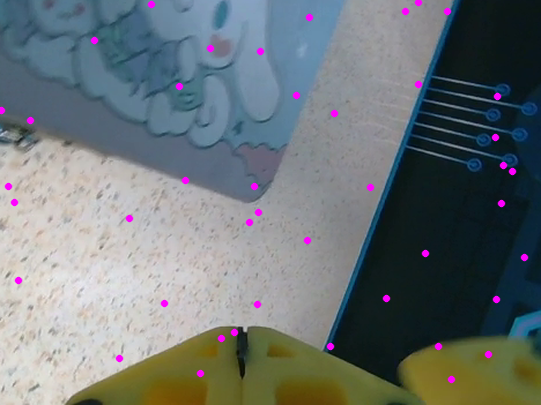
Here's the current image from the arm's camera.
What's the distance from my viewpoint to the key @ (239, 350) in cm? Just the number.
7.9
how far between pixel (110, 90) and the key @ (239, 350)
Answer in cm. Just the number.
6.2
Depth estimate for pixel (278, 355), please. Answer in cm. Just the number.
8.1
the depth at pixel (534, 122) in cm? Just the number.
62.1
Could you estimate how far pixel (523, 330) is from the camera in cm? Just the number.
59.8
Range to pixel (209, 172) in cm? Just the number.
13.9
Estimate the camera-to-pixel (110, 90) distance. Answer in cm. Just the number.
9.7
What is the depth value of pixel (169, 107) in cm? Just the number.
11.5
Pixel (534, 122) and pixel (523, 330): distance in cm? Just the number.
27.3
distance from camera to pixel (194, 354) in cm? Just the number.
7.8
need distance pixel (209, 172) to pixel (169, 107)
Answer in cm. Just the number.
3.0
